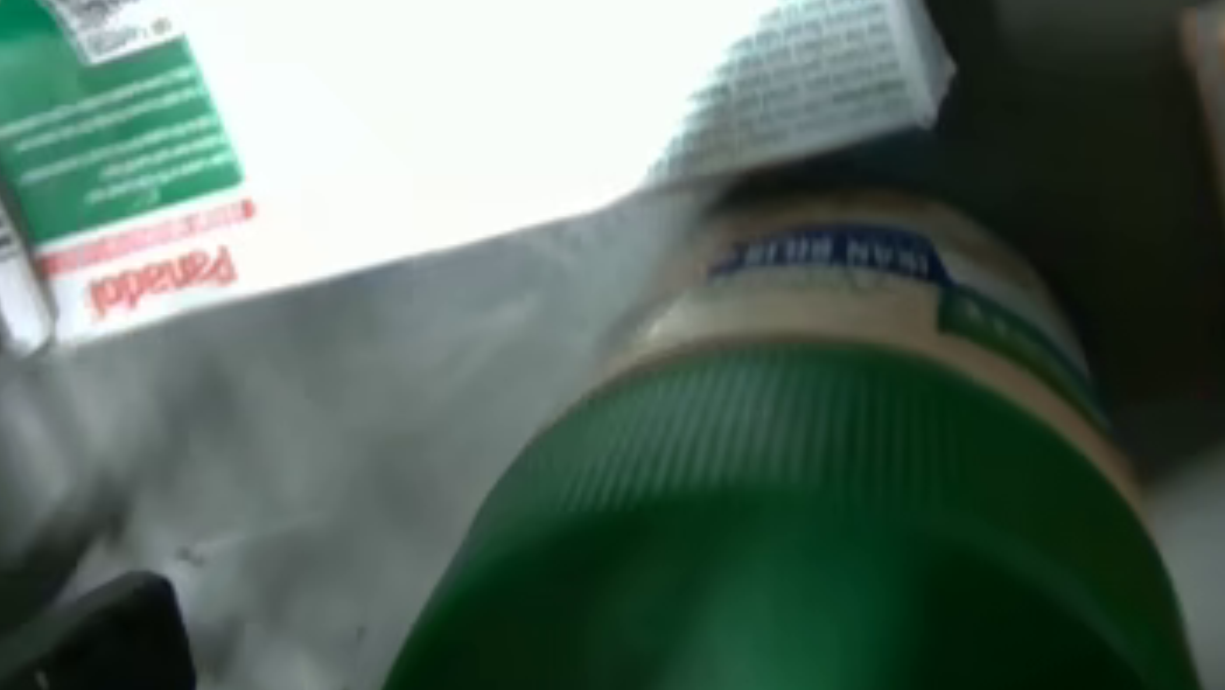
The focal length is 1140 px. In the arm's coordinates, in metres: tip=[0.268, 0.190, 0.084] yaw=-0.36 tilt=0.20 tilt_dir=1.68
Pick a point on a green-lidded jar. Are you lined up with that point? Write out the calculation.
Green-lidded jar: at (792, 653)
Spot straight below the gripper: (746, 649)
Error right in the image ≈ 0.005 m
Error up in the image ≈ 0.015 m
Image right, in the arm's axes = (cos(yaw), sin(yaw)) = (cos(-0.36), sin(-0.36)) = (0.936, -0.352)
Image up, in the arm's axes = (-sin(yaw), cos(yaw)) = (0.352, 0.936)
Move = error right × image right + error up × image up = 0.005 × (0.936, -0.352) + 0.015 × (0.352, 0.936) = (0.010, 0.012) m
New position = tip + move = (0.268, 0.190) + (0.010, 0.012) = (0.278, 0.202) m
Length of the move = √(0.010² + 0.012²) = 0.016 m
Lined up (within 0.02 m)? 0.016 < 0.02, so yes
